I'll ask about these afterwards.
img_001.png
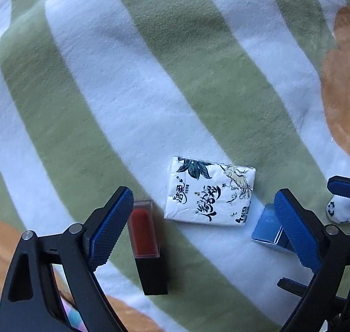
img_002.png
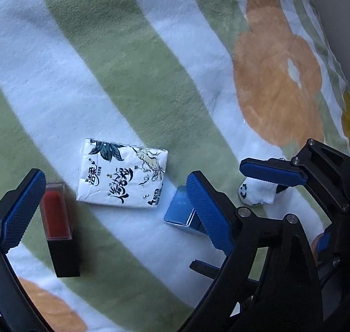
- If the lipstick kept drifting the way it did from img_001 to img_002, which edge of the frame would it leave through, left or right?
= left
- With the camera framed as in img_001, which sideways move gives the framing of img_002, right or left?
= right
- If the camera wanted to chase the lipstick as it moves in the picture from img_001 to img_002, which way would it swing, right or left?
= left
